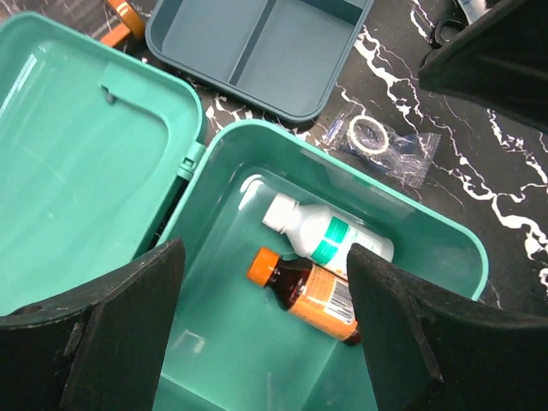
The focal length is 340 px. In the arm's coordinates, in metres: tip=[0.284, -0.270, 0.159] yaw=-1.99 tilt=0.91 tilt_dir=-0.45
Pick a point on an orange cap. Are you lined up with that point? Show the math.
Orange cap: pixel (259, 273)
Spot straight below the gripper: (261, 235)
Gap right in the image ≈ 0.000 m
Gap up in the image ≈ -0.026 m
Image right, in the arm's axes = (cos(yaw), sin(yaw)) = (cos(-1.99), sin(-1.99)) = (-0.407, -0.913)
Image up, in the arm's axes = (-sin(yaw), cos(yaw)) = (0.913, -0.407)
Move = gap right * image right + gap up * image up = 0.000 * (-0.407, -0.913) + (-0.026) * (0.913, -0.407) = (-0.024, 0.011) m
Goal = tip + move = (0.284, -0.270) + (-0.024, 0.011) = (0.260, -0.259) m
Length of the move = sqrt((-0.024)^2 + 0.011^2) = 0.026 m
Lined up (within 0.02 m)? 0.026 >= 0.02, so no
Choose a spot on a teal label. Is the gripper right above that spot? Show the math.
Teal label: pixel (324, 253)
Spot straight below the gripper: (261, 235)
Gap right in the image ≈ 0.047 m
Gap up in the image ≈ -0.011 m
Image right, in the arm's axes = (cos(yaw), sin(yaw)) = (cos(-1.99), sin(-1.99)) = (-0.407, -0.913)
Image up, in the arm's axes = (-sin(yaw), cos(yaw)) = (0.913, -0.407)
Move = gap right * image right + gap up * image up = 0.047 * (-0.407, -0.913) + (-0.011) * (0.913, -0.407) = (-0.029, -0.038) m
Goal = tip + move = (0.284, -0.270) + (-0.029, -0.038) = (0.255, -0.308) m
Length of the move = sqrt((-0.029)^2 + (-0.038)^2) = 0.048 m
Lined up (within 0.02 m)? 0.048 >= 0.02, so no
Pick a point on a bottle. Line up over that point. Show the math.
Bottle: pixel (309, 291)
Spot straight below the gripper: (261, 235)
Gap right in the image ≈ 0.036 m
Gap up in the image ≈ -0.039 m
Image right, in the arm's axes = (cos(yaw), sin(yaw)) = (cos(-1.99), sin(-1.99)) = (-0.407, -0.913)
Image up, in the arm's axes = (-sin(yaw), cos(yaw)) = (0.913, -0.407)
Move = gap right * image right + gap up * image up = 0.036 * (-0.407, -0.913) + (-0.039) * (0.913, -0.407) = (-0.050, -0.017) m
Goal = tip + move = (0.284, -0.270) + (-0.050, -0.017) = (0.234, -0.287) m
Length of the move = sqrt((-0.050)^2 + (-0.017)^2) = 0.053 m
Already lined up (within 0.02 m)? 0.053 >= 0.02, so no
